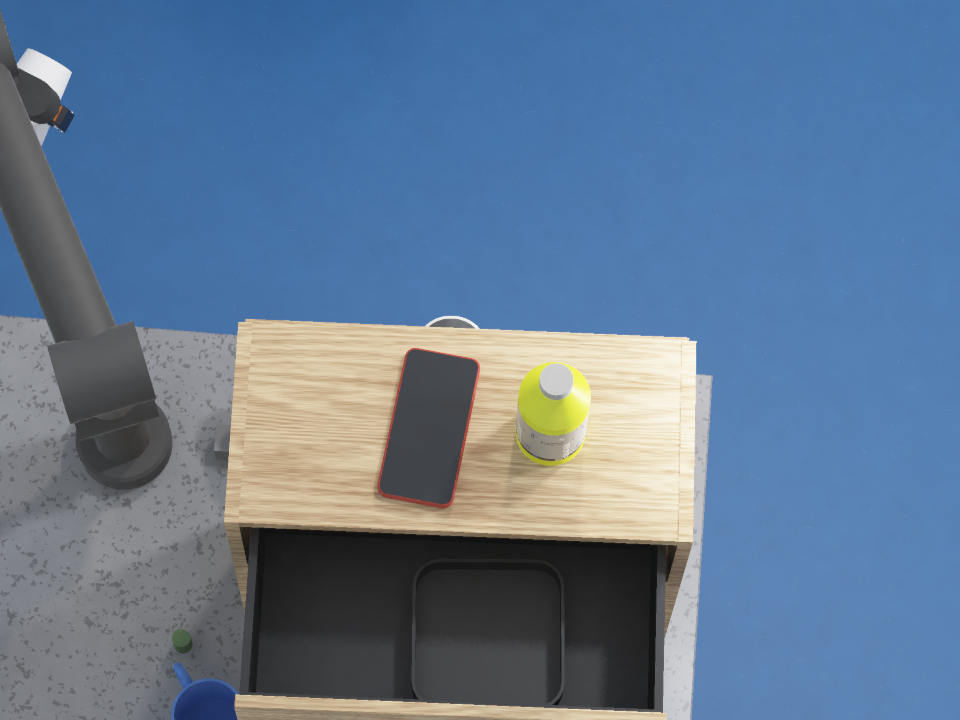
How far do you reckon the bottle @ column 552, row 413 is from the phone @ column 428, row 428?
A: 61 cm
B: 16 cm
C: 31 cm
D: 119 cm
B
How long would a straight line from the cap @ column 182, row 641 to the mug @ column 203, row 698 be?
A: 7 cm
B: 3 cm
A
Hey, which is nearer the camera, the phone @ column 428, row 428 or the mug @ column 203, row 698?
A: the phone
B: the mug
A
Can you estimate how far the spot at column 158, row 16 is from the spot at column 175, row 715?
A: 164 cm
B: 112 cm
A
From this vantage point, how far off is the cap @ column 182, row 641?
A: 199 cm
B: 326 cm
B
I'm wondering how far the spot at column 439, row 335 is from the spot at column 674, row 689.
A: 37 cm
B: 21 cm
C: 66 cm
C
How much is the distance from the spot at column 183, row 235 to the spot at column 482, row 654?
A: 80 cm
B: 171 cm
B
